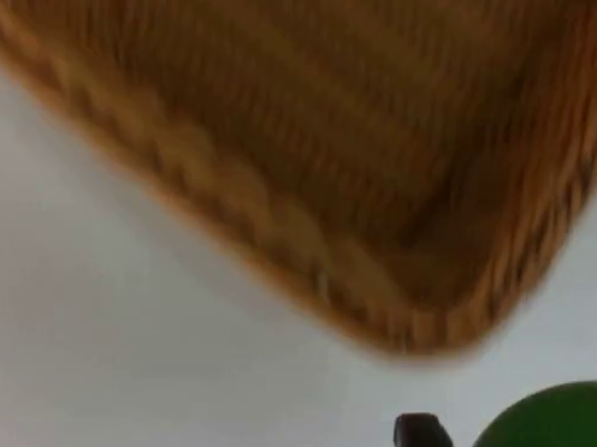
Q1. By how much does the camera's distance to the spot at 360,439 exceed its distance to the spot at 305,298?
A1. Approximately 2.3 inches.

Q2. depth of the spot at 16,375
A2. It's about 10.1 inches away.

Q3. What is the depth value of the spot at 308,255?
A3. Estimated at 7.9 inches.

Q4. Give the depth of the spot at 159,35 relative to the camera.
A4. Roughly 10.2 inches from the viewpoint.

